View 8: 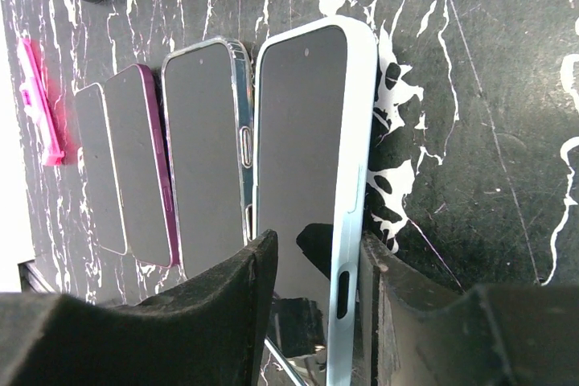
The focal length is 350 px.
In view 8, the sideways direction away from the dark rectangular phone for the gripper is right.
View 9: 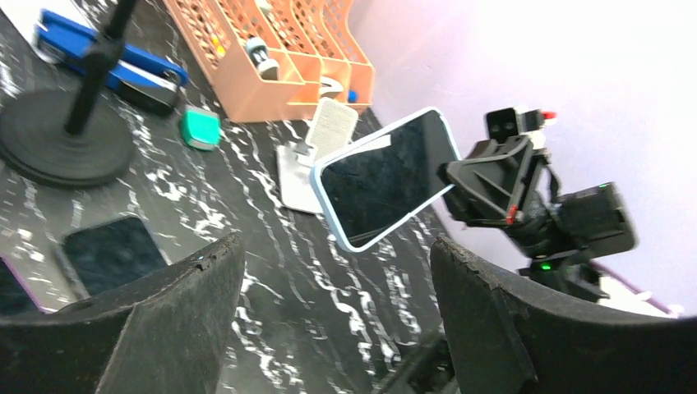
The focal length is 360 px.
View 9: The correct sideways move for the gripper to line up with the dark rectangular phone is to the left.
